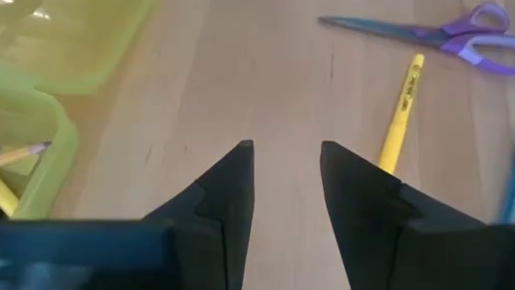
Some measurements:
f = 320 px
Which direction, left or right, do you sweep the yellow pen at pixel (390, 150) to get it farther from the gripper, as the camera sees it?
Right

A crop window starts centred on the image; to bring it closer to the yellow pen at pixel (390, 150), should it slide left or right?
Right

